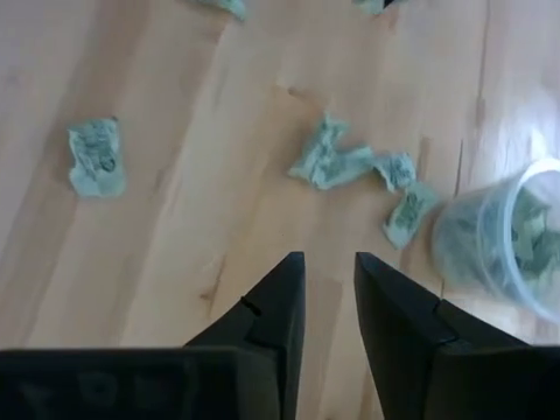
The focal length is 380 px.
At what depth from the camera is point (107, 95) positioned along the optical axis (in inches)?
9.22

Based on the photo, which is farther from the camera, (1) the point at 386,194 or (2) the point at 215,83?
(1) the point at 386,194

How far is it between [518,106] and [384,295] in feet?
1.216

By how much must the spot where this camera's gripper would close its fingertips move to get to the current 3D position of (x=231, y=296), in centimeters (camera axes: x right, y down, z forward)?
(-4.7, 3.7, 13.5)

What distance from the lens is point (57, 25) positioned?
0.230 metres

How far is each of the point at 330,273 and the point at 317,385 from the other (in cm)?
7.5

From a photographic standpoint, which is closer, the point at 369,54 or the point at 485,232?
the point at 485,232

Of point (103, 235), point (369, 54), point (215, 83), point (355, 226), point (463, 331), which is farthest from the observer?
point (369, 54)

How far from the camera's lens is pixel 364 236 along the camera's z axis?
281mm

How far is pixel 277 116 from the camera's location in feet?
0.885

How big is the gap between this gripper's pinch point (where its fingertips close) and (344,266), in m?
0.168

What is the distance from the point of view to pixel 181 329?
0.756ft

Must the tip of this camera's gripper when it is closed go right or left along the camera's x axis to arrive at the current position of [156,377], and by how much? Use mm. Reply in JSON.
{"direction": "left", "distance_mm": 29}

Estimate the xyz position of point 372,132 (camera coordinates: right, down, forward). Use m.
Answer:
(0.073, -0.061, 0.296)

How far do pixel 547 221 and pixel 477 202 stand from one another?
48 mm

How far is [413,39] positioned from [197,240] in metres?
0.251

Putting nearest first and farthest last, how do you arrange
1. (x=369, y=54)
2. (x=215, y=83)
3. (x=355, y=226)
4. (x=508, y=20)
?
(x=215, y=83) < (x=355, y=226) < (x=369, y=54) < (x=508, y=20)

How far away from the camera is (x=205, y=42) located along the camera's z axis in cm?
25.9

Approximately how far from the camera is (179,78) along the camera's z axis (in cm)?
25.0

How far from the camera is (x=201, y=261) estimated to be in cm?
23.9

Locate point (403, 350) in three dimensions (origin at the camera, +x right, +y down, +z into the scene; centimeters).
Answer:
(2.3, 2.6, 7.0)

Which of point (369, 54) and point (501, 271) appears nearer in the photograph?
point (501, 271)

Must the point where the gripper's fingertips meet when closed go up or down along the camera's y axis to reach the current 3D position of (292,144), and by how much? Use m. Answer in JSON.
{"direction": "up", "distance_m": 0.065}

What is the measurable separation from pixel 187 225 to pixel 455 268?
0.650ft

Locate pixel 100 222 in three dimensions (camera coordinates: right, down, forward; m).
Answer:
(-0.102, 0.007, 0.224)

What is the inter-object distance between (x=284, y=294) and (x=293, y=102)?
220 millimetres

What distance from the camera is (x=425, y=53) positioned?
0.325m
